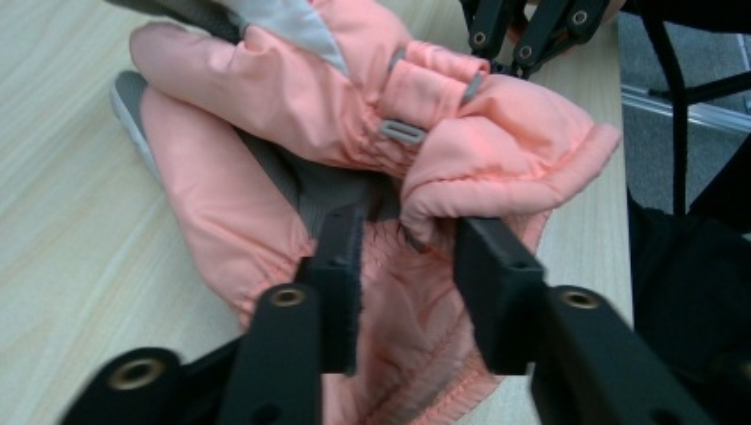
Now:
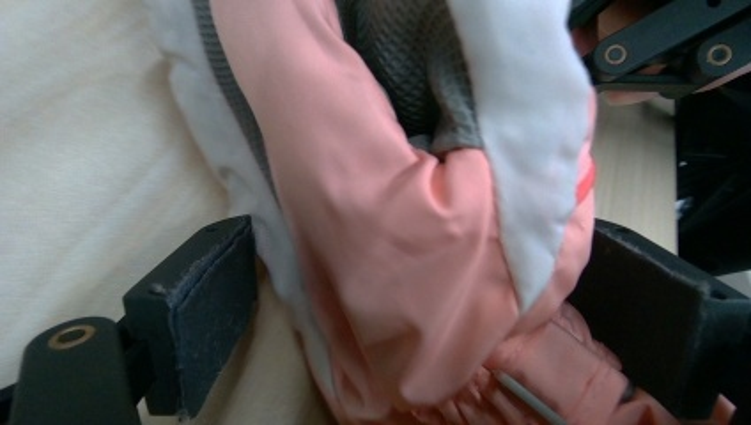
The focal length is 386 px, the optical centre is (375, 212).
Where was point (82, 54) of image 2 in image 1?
[115, 157]
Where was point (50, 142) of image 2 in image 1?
[103, 204]
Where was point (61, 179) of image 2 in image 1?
[109, 220]
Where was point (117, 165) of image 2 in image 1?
[136, 207]
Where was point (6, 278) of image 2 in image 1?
[88, 271]
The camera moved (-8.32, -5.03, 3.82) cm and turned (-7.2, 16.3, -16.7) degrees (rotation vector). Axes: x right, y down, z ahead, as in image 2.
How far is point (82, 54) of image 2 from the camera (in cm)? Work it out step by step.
Match in image 1: (115, 157)
Lens distortion: small
Corrected for the turn = (115, 157) rotated by (7.2, -16.3, 16.7) degrees = (-58, -36)
Disparity in x = -58 − 82 = -140 px
Pixels from centre = -58 − 375 = -433 px
Depth = (focal length × move right − pixels from centre × move ahead) ÷ disparity = (386 × (-8.32) − (-433) × 3.82) ÷ (-140) = (-3211.52 − (-1654.06)) ÷ (-140) = -1557.46 ÷ (-140) = 11.1 cm
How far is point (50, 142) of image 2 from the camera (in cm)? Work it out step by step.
Match in image 1: (103, 204)
Lens distortion: small
Corrected for the turn = (103, 204) rotated by (7.2, -16.3, 16.7) degrees = (-92, 20)
Disparity in x = -92 − 50 = -142 px
Pixels from centre = -92 − 375 = -467 px
Depth = (focal length × move right − pixels from centre × move ahead) ÷ disparity = (386 × (-8.32) − (-467) × 3.82) ÷ (-142) = (-3211.52 − (-1783.94)) ÷ (-142) = -1427.58 ÷ (-142) = 10.1 cm
